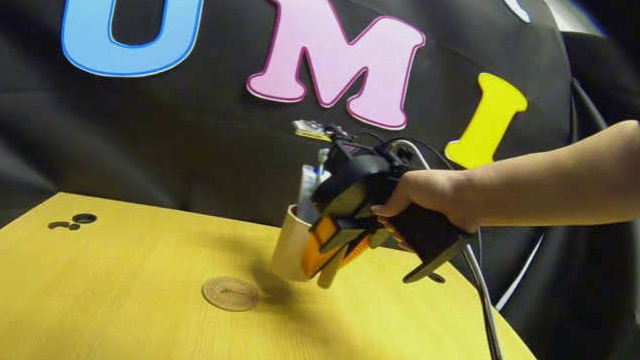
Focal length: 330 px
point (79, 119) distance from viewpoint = 506 millimeters
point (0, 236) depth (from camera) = 332 millimeters
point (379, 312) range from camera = 513 millimeters
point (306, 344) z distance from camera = 372 millimeters
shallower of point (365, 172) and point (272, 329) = point (365, 172)
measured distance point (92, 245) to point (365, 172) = 453 millimeters
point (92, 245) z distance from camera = 427 millimeters
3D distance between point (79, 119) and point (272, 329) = 578 millimeters
